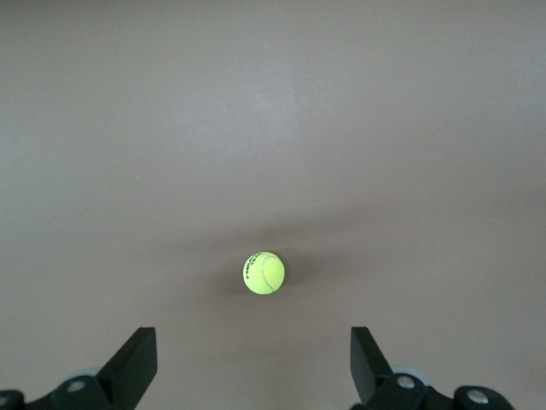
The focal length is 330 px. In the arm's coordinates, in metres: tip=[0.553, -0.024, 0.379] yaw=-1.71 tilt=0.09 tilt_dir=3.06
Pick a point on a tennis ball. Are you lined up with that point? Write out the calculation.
Tennis ball: at (264, 268)
Going straight down, the gripper lands at: (268, 206)
Offset right in the image ≈ -0.006 m
Offset up in the image ≈ -0.087 m
Image right, in the arm's axes = (cos(yaw), sin(yaw)) = (cos(-1.71), sin(-1.71)) = (-0.139, -0.990)
Image up, in the arm's axes = (-sin(yaw), cos(yaw)) = (0.990, -0.139)
Move = offset right · image right + offset up · image up = -0.006 · (-0.139, -0.990) + (-0.087) · (0.990, -0.139) = (-0.085, 0.018) m
New position = tip + move = (0.553, -0.024) + (-0.085, 0.018) = (0.468, -0.006) m
Length of the move = √((-0.085)² + 0.018²) = 0.087 m
Lined up (within 0.02 m)? 0.087 ≥ 0.02, so no
